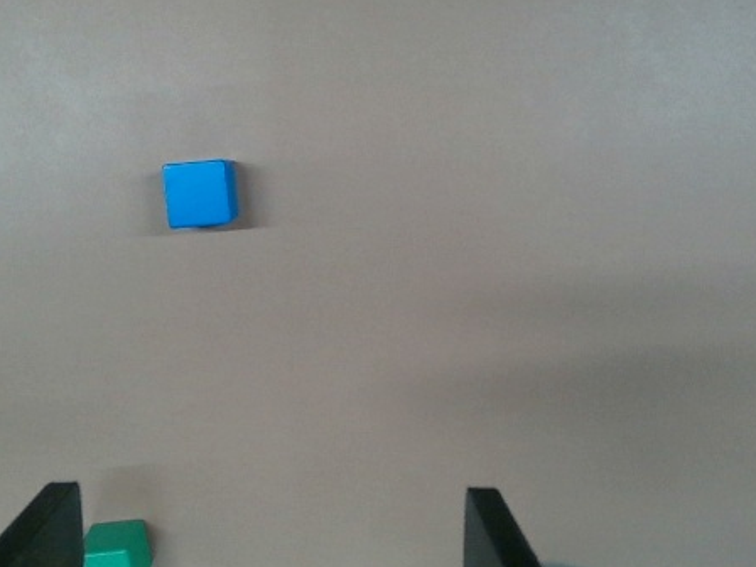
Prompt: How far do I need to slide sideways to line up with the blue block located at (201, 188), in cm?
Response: left 7.9 centimeters

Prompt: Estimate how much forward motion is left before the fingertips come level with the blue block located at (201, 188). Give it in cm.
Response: approximately 35.0 centimeters

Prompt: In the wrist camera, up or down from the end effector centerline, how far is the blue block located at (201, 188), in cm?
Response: up 8.0 centimeters

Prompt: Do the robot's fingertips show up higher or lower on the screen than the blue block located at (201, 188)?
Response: lower

